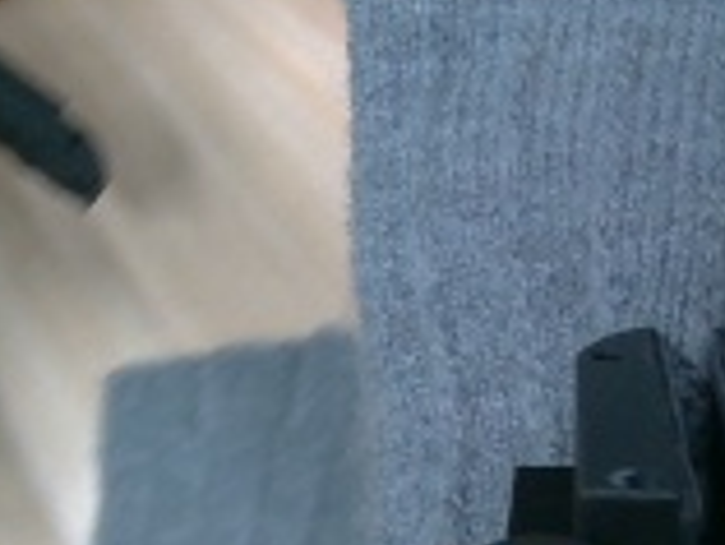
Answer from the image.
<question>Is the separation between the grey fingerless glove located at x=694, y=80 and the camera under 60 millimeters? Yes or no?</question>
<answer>no</answer>
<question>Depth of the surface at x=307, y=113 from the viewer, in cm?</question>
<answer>about 28.2 centimeters</answer>
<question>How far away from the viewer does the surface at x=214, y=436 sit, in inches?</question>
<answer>about 9.1 inches</answer>
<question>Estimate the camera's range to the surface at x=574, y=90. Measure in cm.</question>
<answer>about 12.0 centimeters</answer>
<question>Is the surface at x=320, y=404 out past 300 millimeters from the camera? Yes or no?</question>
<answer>no</answer>
